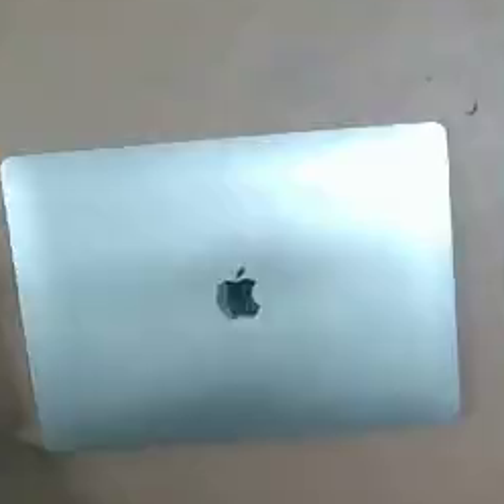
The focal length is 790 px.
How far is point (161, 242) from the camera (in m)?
0.545
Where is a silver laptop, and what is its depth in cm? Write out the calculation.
Pixel: (238, 287)
Opposite edges: (20, 306), (452, 272)
Size in pixels = sqrt((452 - 20)**2 + (306 - 272)**2) = 433 px
Physical size ~ 30.5 cm
Depth = focal length * physical size / size in pixels = 790 * 30.5 / 433 = 55.6 cm
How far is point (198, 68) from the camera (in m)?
0.528
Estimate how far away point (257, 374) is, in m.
0.563
